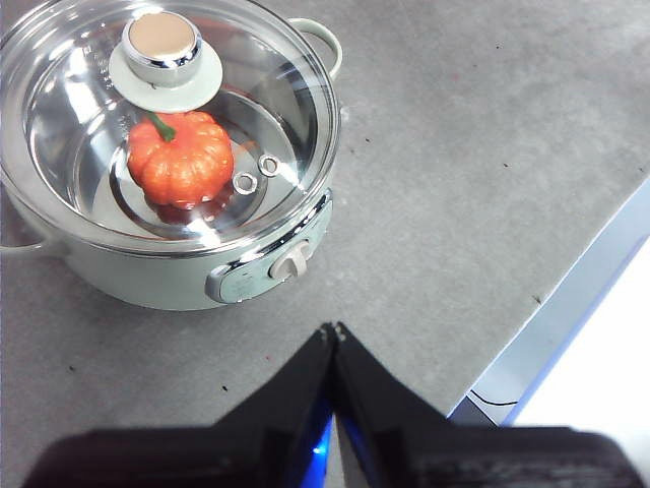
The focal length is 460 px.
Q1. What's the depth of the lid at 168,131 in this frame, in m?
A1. Looks like 0.340m.

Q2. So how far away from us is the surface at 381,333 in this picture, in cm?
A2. Looks like 43.4cm.

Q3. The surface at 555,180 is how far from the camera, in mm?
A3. Somewhere near 540mm.

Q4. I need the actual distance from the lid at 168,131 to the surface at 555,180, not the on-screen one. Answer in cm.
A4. Approximately 43.0cm.

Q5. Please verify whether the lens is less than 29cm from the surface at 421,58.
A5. no

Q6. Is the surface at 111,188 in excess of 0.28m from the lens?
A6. yes

